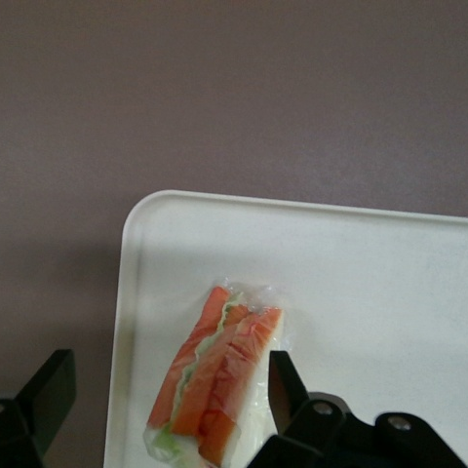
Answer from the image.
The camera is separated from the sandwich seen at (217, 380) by 0.193 m.
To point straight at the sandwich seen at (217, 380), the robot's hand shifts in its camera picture down.
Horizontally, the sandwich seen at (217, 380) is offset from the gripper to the right.
